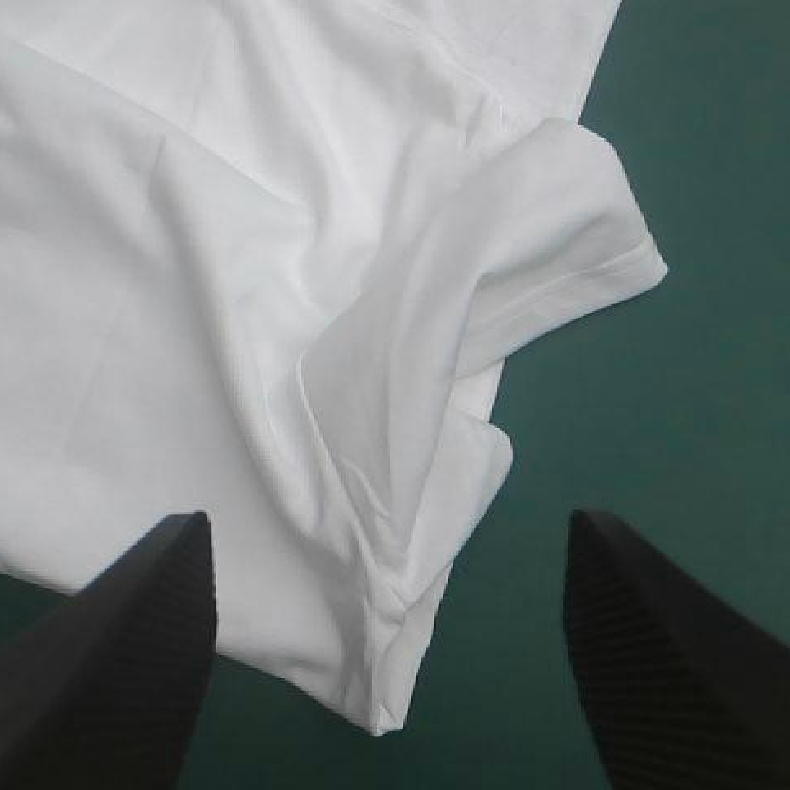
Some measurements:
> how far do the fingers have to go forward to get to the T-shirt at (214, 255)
193 mm
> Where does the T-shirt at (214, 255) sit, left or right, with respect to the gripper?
left
